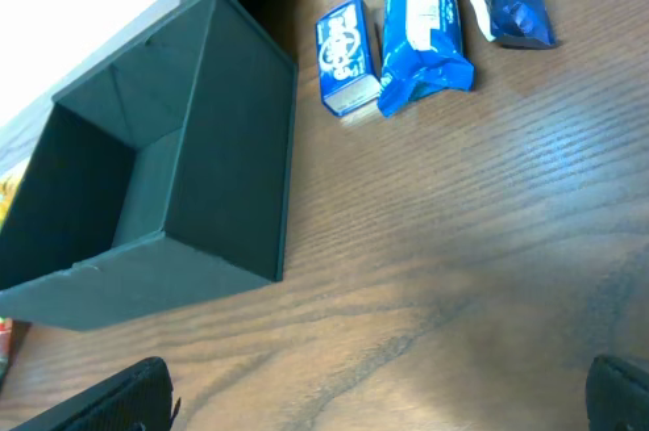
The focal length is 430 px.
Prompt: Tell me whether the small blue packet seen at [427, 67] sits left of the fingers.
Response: No

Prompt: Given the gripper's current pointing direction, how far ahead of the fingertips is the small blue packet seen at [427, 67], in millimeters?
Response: 171

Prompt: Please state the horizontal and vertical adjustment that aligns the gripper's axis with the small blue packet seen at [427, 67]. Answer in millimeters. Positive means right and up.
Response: 28, 58

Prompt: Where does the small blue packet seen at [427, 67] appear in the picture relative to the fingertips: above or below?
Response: Above

